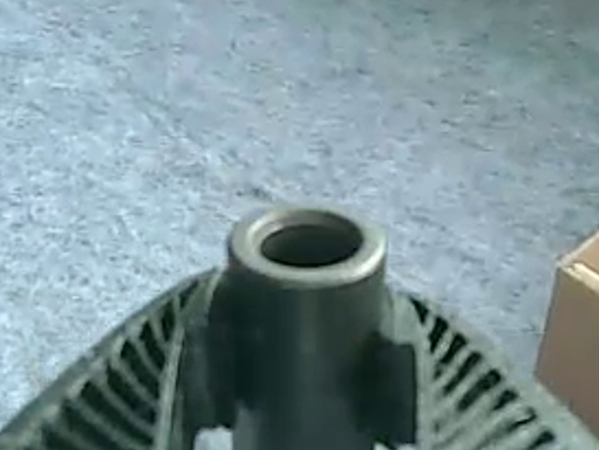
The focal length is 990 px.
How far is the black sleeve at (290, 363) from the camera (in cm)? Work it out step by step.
Real size ≈ 2.3 cm
Edge pixels: (209, 363), (413, 363)
Size in pixels = 413 - 209 = 204 px
Distance from the camera = focal length × real size / size in pixels = 990 × 2.3 / 204 = 11.2 cm
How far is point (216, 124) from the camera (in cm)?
37.2
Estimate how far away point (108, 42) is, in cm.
41.5
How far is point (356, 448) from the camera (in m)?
0.116
